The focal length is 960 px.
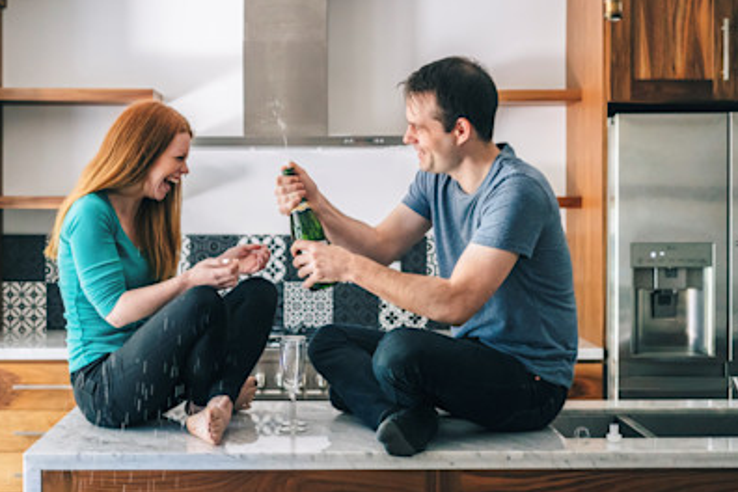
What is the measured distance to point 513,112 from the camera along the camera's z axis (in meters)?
4.23

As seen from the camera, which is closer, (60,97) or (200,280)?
(200,280)

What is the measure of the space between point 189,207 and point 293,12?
96 centimetres

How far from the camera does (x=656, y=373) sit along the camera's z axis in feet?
12.0

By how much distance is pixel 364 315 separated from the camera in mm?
4215

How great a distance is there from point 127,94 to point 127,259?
1663 mm

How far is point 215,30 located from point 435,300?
247 cm

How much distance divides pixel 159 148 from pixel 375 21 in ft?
6.81

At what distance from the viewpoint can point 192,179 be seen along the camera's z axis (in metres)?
4.20

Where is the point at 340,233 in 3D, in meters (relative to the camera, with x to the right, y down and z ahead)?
(-0.08, -0.03, 2.63)

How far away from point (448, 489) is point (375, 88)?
2.52 meters

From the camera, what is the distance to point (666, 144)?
3615 mm

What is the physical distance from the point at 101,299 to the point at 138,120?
447 mm

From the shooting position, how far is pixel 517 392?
2168 millimetres

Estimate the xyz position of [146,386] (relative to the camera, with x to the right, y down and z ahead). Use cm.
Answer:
(-49, 31, 213)

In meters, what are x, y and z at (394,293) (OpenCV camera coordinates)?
(0.06, 0.10, 2.12)

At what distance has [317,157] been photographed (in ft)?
13.8

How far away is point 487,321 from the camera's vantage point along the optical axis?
7.46 feet

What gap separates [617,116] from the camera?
11.8ft

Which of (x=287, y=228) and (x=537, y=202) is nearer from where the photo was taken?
(x=537, y=202)
